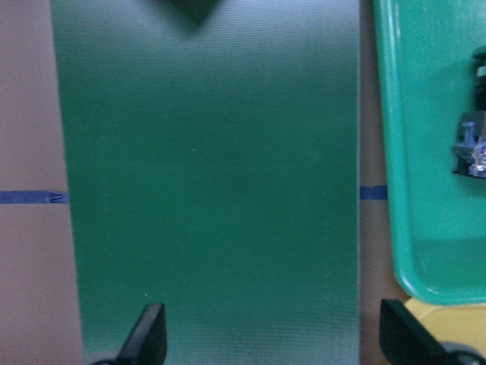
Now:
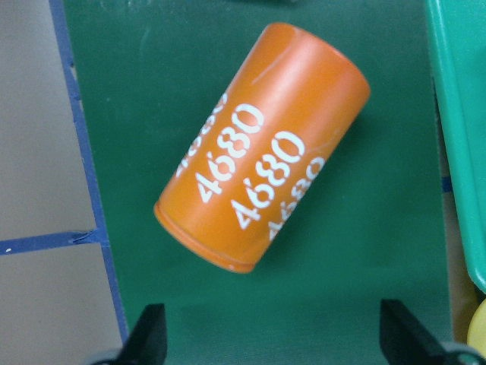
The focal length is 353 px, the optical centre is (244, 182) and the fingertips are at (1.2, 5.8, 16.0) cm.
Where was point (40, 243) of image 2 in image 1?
[21, 198]
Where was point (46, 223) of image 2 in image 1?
[28, 180]
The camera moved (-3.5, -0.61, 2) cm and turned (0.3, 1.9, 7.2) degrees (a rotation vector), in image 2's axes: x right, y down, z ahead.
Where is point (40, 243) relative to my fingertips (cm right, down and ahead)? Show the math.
In image 1: (21, 198)
Lens distortion: small
Corrected for the turn = (21, 198) rotated by (-0.3, -1.9, -7.2) degrees = (8, 229)
Parallax in x = 8 - 40 = -32 px
Pixels from centre = 8 - 244 = -236 px
Depth = (focal length × move right - pixels from centre × move ahead) / parallax = (353 × (-3.5) - (-236) × 2) / (-32) = (-1235.5 - (-472)) / (-32) = -763.5 / (-32) = 23.9 cm
Right of the camera = (x - centre x) × depth / focal length = (40 - 244) × 23.9 / 353 = -13.8 cm
Down from the camera = (y - centre y) × depth / focal length = (243 - 182) × 23.9 / 353 = 4.1 cm
Offset = (right, down, depth) - fingertips = (-13.8, 4.1, 23.9) - (1.2, 5.8, 16.0) = (-15.0, -1.7, 7.9) cm
If I closed now, would that point be between the fingertips? no
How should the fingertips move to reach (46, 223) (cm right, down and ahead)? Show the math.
In image 1: (28, 180)
Lens distortion: small
Corrected for the turn = (28, 180) rotated by (-0.3, -1.9, -7.2) degrees = (13, 210)
Parallax in x = 13 - 46 = -33 px
Pixels from centre = 13 - 244 = -231 px
Depth = (focal length × move right - pixels from centre × move ahead) / parallax = (353 × (-3.5) - (-231) × 2) / (-33) = (-1235.5 - (-462)) / (-33) = -773.5 / (-33) = 23.4 cm
Right of the camera = (x - centre x) × depth / focal length = (46 - 244) × 23.4 / 353 = -13.1 cm
Down from the camera = (y - centre y) × depth / focal length = (223 - 182) × 23.4 / 353 = 2.7 cm
Offset = (right, down, depth) - fingertips = (-13.1, 2.7, 23.4) - (1.2, 5.8, 16.0) = (-14.3, -3.1, 7.4) cm
If I closed now, would that point be between the fingertips? no
